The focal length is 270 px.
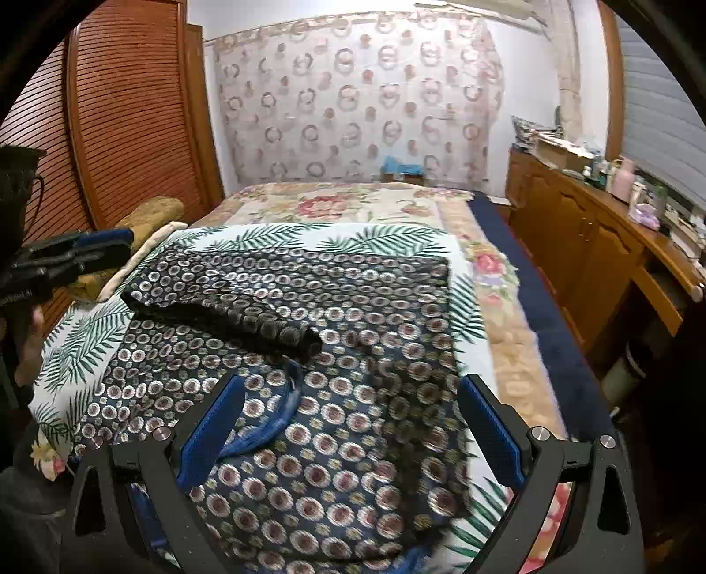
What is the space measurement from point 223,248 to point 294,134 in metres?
1.96

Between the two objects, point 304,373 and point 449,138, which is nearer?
point 304,373

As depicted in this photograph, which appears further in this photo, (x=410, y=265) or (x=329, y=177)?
(x=329, y=177)

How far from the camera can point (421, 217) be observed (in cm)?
114.0

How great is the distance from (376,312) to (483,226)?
1.05 meters

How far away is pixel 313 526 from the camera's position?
0.465 feet

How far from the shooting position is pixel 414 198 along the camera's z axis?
1.32m

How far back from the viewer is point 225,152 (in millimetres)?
2030

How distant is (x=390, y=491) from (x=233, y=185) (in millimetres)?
2646

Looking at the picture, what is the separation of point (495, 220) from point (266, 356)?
4.104 ft

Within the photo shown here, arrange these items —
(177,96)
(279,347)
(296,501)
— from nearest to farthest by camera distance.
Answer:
1. (296,501)
2. (279,347)
3. (177,96)

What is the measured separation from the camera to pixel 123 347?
0.866 ft

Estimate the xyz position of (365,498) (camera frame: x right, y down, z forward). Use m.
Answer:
(0.011, 0.134, 0.158)

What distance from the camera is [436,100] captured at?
1597mm

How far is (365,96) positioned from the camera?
1.68 metres

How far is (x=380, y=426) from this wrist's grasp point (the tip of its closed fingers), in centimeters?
9.5

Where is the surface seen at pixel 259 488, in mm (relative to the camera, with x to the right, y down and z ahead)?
(-65, 135, 164)

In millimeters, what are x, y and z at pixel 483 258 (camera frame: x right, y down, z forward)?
(470, -156, 885)

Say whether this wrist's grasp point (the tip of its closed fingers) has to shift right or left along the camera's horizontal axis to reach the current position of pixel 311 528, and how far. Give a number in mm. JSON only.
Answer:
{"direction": "left", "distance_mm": 26}

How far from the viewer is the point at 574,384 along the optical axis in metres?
0.49

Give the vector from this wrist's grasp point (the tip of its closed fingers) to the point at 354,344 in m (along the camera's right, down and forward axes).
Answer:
(0.004, 0.001, 0.130)

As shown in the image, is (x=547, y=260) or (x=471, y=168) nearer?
(x=547, y=260)

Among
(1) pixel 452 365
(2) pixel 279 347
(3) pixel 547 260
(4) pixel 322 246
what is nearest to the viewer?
(1) pixel 452 365

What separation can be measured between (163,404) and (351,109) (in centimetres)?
221.4

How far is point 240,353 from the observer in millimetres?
265

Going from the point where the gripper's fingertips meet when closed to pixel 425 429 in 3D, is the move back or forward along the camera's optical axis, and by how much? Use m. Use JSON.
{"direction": "forward", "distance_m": 0.053}

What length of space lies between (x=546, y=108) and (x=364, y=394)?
256.3 centimetres
